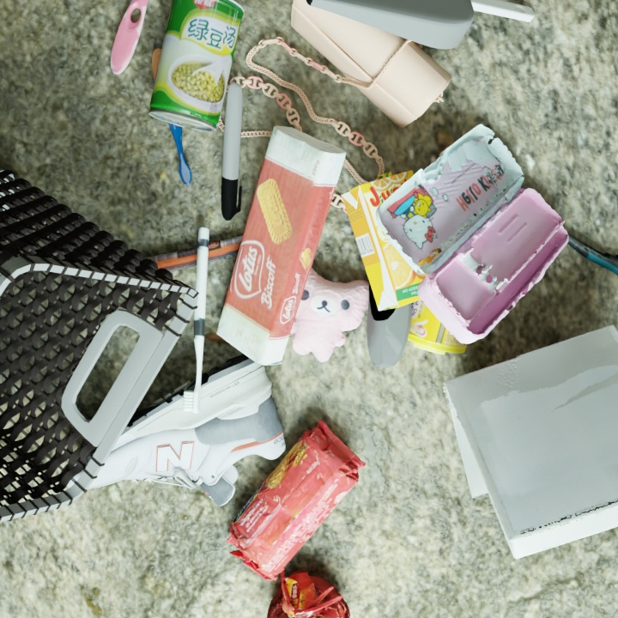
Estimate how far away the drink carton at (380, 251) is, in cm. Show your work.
Opposite edges: (376, 179), (405, 305)
Physical size parallel to the image plane ≈ 12.1 cm
Size in the image = sqrt((405 - 376)^2 + (305 - 179)^2) = 129 px
Focal length ≈ 790 px
Depth = focal length * physical size / size in the image = 790 * 12.1 / 129 = 74.1 cm
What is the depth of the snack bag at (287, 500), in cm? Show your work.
Opposite edges: (343, 442), (243, 562)
Physical size parallel to the image plane ≈ 16.4 cm
Size in the image = sqrt((343 - 243)^2 + (562 - 442)^2) = 156 px
Depth = focal length * physical size / size in the image = 790 * 16.4 / 156 = 83.1 cm
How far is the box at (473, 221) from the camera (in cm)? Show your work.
Opposite edges: (419, 170), (521, 298)
Physical size parallel to the image plane ≈ 15.5 cm
Size in the image = sqrt((521 - 419)^2 + (298 - 170)^2) = 164 px
Depth = focal length * physical size / size in the image = 790 * 15.5 / 164 = 74.7 cm
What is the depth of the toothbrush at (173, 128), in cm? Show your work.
Opposite edges: (153, 50), (189, 184)
Physical size parallel to the image plane ≈ 13.9 cm
Size in the image = sqrt((189 - 153)^2 + (184 - 50)^2) = 139 px
Depth = focal length * physical size / size in the image = 790 * 13.9 / 139 = 79.0 cm
